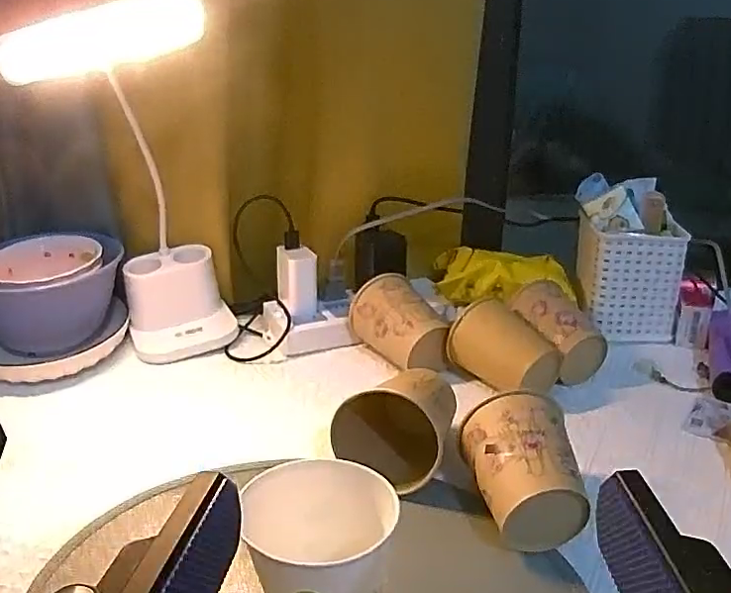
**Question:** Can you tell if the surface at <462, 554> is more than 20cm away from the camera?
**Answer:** Yes.

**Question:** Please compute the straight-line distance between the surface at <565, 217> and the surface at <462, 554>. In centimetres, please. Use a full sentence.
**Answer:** The distance separating the surface at <565, 217> and the surface at <462, 554> is roughly 48.5cm.

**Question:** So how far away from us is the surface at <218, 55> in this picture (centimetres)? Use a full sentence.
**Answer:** The image puts the surface at <218, 55> at a depth of 51.3cm.

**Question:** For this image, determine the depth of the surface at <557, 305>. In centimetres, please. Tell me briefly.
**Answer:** Measured from the camera, the surface at <557, 305> is 52.0cm away.

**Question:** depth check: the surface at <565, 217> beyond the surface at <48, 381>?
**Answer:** Yes.

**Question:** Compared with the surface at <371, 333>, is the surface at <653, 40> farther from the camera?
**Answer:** Yes.

